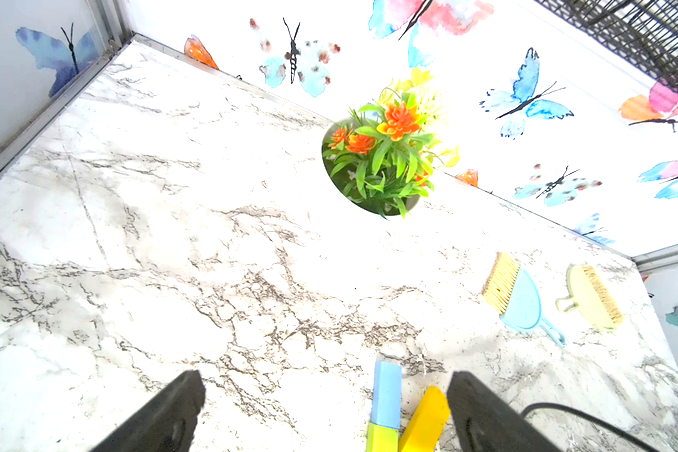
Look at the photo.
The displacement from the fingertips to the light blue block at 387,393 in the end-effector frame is 0.07m to the right, 0.19m down and 0.12m forward.
